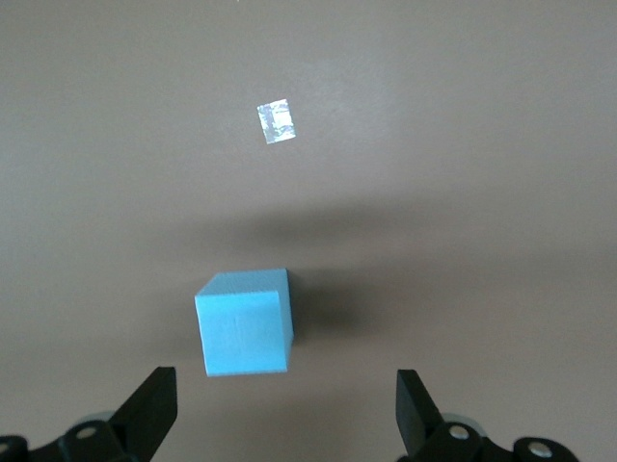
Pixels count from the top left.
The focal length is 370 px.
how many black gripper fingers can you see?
there are two black gripper fingers.

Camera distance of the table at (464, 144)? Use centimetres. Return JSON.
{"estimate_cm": 28.7}

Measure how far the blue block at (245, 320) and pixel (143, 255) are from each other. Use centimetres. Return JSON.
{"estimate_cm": 13.0}

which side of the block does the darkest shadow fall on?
the darkest shadow falls on the right side of the block.

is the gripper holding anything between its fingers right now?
no, nothing's gripped

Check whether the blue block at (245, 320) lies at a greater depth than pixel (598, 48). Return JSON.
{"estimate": false}

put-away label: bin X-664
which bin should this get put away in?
it should go in bin X-664.

